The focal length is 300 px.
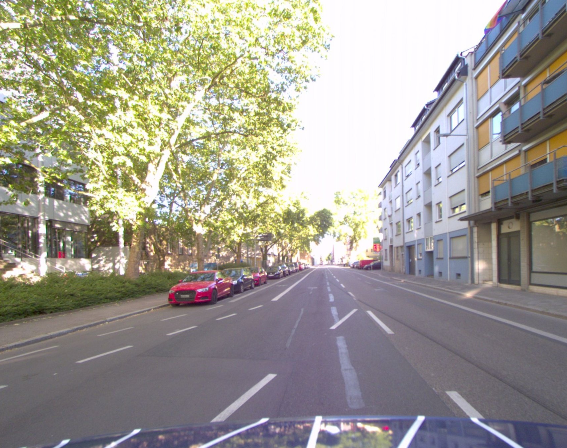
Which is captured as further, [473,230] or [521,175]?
[473,230]

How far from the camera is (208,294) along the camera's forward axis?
40.4 feet

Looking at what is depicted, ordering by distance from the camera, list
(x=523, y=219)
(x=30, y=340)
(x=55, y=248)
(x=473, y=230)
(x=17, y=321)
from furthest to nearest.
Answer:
(x=55, y=248) → (x=473, y=230) → (x=523, y=219) → (x=17, y=321) → (x=30, y=340)

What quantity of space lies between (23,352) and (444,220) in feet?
72.2

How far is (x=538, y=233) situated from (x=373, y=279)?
50.5 feet

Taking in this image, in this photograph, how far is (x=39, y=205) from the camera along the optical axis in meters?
21.4

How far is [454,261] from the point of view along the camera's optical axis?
61.0 feet

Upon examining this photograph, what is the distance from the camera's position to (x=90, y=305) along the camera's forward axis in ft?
39.3

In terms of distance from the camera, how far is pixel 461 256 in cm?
1780

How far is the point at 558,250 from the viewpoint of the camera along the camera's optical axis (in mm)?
11356

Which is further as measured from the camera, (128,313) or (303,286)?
(303,286)

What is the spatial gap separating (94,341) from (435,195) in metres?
22.6

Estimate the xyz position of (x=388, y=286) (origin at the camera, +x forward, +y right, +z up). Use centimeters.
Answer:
(1885, 699, -411)

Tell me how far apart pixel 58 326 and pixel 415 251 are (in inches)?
1080

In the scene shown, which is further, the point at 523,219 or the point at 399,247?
the point at 399,247

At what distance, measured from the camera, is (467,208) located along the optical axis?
55.8 feet

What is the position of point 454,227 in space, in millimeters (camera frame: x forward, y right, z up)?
(18746, 11335, -244)

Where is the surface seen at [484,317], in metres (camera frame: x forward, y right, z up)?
(8.04, 6.00, -2.74)

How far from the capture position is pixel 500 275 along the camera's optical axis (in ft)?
44.1

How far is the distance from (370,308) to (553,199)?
7341 mm

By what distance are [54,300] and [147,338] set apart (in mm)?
5786

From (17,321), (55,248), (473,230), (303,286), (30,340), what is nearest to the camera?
(30,340)

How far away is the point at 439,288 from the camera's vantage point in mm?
15932
